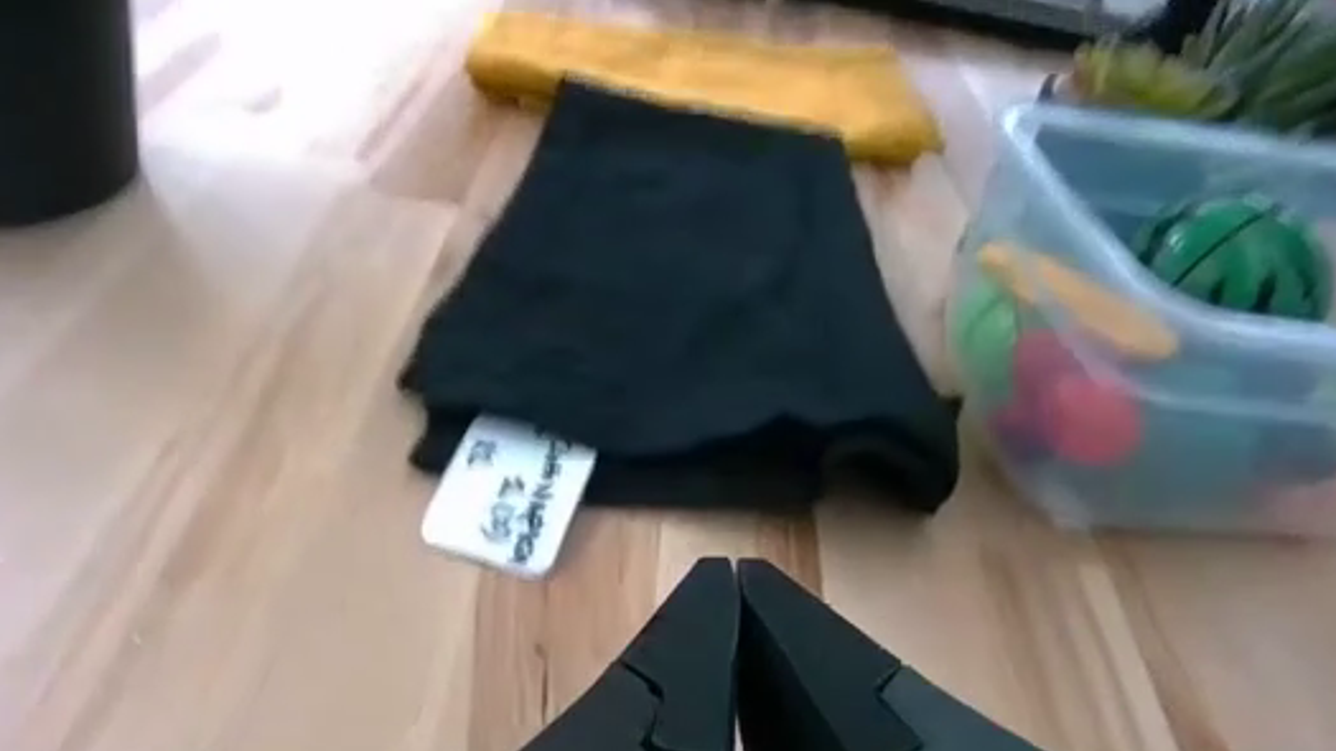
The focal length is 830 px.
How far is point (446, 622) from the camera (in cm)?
19.2
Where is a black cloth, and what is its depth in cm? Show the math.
Position in the image: (662, 322)
Opposite edges: (466, 270), (915, 359)
Apparent span = √((915 − 466)² + (359 − 270)²) = 458 px
Real span ≈ 15.3 cm
Distance = focal length × real span / apparent span = 830 × 15.3 / 458 = 27.7 cm
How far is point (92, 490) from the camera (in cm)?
20.1
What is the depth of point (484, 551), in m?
0.207
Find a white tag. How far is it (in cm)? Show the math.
Position in the image: (517, 474)
Opposite edges: (445, 471), (570, 521)
Apparent span = √((570 − 445)² + (521 − 471)²) = 135 px
Real span ≈ 3.7 cm
Distance = focal length × real span / apparent span = 830 × 3.7 / 135 = 22.7 cm
